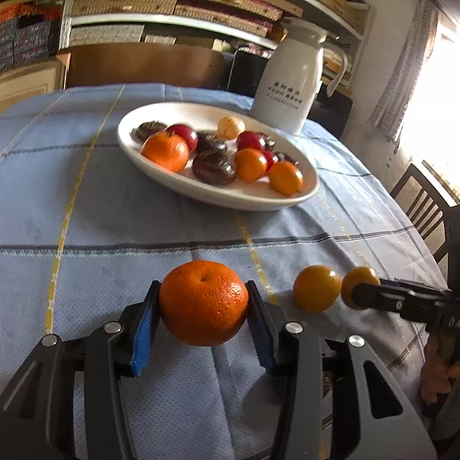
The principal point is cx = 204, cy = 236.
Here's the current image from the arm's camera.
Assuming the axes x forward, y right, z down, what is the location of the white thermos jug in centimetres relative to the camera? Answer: (37.0, 19.0, -32.4)
